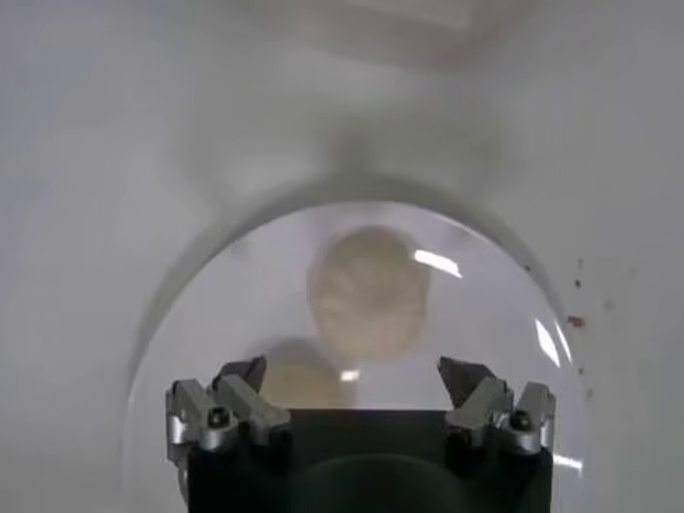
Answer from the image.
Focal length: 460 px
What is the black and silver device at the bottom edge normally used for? It is a gripper, used for grasping and holding objects.
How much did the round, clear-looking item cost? I can't tell its price from the photo.
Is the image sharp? No, the picture looks soft and somewhat blurry.
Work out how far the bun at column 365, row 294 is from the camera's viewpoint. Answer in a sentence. It's roughly 0.306 m from the lens.
